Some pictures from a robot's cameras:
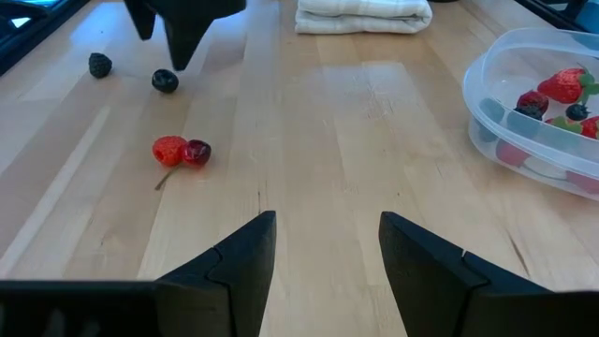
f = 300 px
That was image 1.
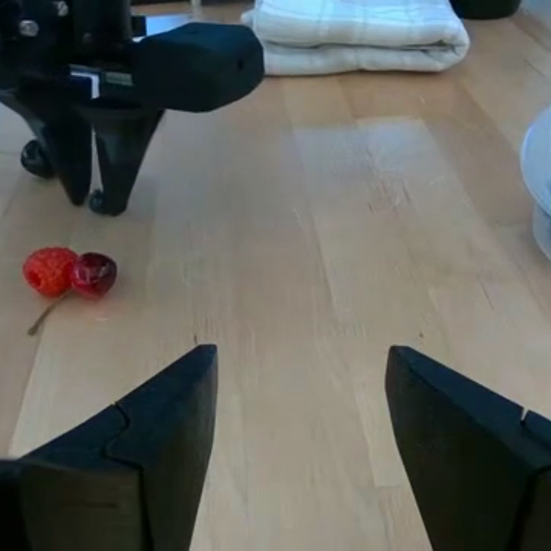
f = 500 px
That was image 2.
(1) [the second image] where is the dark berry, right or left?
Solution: Left.
